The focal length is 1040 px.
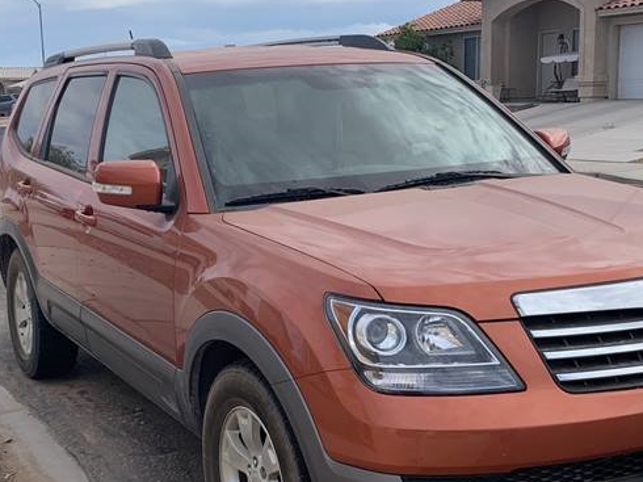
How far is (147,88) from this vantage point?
177 inches

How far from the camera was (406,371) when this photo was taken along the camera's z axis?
283cm

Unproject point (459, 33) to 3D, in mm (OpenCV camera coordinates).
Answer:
(5133, -7701, 39826)

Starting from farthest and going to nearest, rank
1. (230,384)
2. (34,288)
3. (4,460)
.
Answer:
(34,288) → (4,460) → (230,384)

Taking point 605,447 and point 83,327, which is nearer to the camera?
point 605,447

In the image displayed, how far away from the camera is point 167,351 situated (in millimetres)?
3989

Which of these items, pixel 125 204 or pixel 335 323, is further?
pixel 125 204

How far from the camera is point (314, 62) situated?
4.60 m

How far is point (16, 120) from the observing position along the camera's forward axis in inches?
260

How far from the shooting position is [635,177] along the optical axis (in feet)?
59.4

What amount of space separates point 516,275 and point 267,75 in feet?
6.01

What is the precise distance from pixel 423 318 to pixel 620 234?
31.6 inches

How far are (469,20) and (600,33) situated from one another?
848 cm

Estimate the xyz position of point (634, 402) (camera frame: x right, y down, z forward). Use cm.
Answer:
(85, 44, 285)

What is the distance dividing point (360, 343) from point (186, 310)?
1041 millimetres

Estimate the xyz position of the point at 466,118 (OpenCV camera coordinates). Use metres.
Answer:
(0.63, -0.53, 4.64)

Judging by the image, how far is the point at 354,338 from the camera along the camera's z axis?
289 cm

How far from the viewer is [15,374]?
249 inches

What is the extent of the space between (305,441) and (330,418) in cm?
14

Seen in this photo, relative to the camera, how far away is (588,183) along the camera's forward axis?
4213 millimetres

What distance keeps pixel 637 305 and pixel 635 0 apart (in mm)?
29566

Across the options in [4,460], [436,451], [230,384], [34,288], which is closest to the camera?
[436,451]

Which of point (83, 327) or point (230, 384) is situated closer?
point (230, 384)
